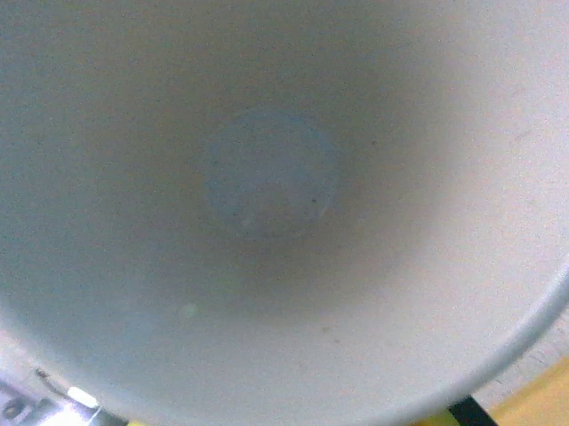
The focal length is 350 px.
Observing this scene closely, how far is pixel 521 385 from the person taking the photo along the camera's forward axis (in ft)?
1.179

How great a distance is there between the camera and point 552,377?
0.339 m

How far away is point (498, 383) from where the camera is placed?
0.379 meters
